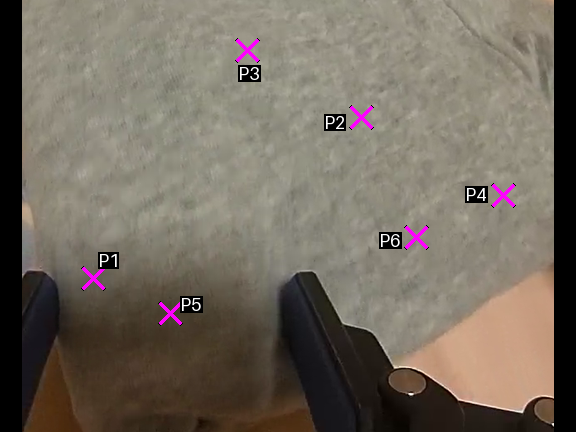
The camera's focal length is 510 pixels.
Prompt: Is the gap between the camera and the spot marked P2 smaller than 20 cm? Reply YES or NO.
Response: YES.

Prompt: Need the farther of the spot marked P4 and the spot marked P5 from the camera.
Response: spot marked P4

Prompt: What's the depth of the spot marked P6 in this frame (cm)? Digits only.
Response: 14.1

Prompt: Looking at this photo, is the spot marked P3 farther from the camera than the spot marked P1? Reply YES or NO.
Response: YES.

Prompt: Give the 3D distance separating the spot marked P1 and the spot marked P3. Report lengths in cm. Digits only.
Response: 7.6

